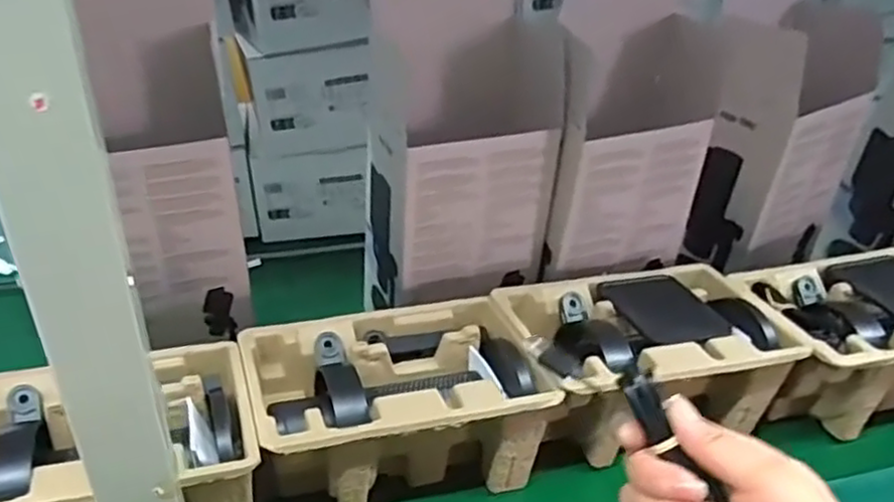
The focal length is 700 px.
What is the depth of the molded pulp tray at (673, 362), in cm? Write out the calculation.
Opposite edges: (492, 293), (808, 354)
Real size ≈ 28.3 cm
Size in the image = √((808 - 492)² + (354 - 293)²) = 322 px
Depth = focal length · real size / size in the image = 700 · 28.3 / 322 = 61.5 cm
